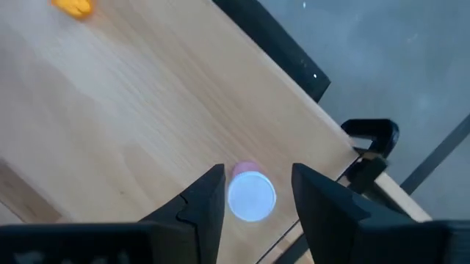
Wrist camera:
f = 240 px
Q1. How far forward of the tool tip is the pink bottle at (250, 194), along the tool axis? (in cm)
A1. about 1.3 cm

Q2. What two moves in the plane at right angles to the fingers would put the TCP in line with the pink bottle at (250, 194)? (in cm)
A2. 0.5 cm to the left, 2.1 cm down

